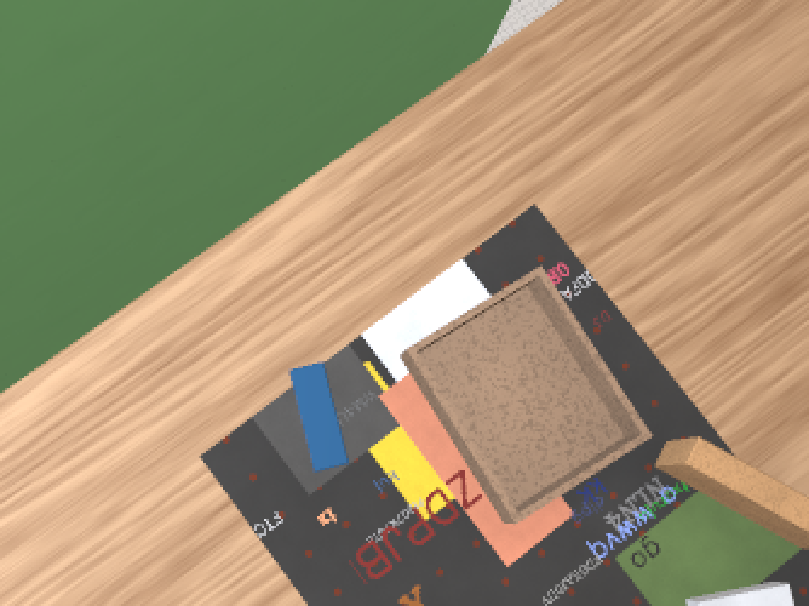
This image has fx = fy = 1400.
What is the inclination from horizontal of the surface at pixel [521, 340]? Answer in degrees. 0 deg
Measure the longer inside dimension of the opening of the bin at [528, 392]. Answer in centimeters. 11.6 cm
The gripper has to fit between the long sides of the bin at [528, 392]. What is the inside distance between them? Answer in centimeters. 9.2 cm
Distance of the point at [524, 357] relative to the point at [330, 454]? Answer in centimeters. 14.4 cm
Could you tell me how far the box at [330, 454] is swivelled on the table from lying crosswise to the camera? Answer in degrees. 75 deg
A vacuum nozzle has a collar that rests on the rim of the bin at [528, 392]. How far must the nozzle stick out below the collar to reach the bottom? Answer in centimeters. 4.2 cm
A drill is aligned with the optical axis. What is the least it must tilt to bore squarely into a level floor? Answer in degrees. 10 deg
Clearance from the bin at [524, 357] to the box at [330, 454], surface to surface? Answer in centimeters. 5.1 cm
